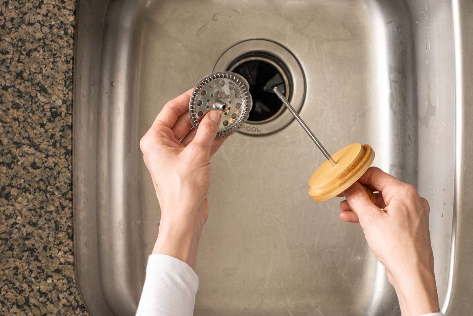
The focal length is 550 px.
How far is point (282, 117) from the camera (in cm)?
70.5
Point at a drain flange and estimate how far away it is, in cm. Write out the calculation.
Pixel: (263, 100)
Endpoints: (250, 39), (283, 127)
Apparent span = √((283 − 250)² + (127 − 39)²) = 94 px
Real span ≈ 12.2 cm
Depth = focal length × real span / apparent span = 550 × 12.2 / 94 = 71.4 cm
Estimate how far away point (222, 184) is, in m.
0.709
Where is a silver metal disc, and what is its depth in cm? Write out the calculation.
Pixel: (222, 101)
Endpoints: (190, 97), (252, 104)
Apparent span = √((252 − 190)² + (104 − 97)²) = 62 px
Real span ≈ 6.9 cm
Depth = focal length × real span / apparent span = 550 × 6.9 / 62 = 61.2 cm
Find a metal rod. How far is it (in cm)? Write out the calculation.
Pixel: (304, 125)
Endpoints: (274, 88), (335, 164)
Apparent span = √((335 − 274)² + (164 − 88)²) = 97 px
Real span ≈ 10.7 cm
Depth = focal length × real span / apparent span = 550 × 10.7 / 97 = 60.7 cm
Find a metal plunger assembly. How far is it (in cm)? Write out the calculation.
Pixel: (334, 164)
Endpoints: (273, 89), (373, 202)
Apparent span = √((373 − 273)² + (202 − 89)²) = 151 px
Real span ≈ 15.1 cm
Depth = focal length × real span / apparent span = 550 × 15.1 / 151 = 55.0 cm
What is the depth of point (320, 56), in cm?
70.8
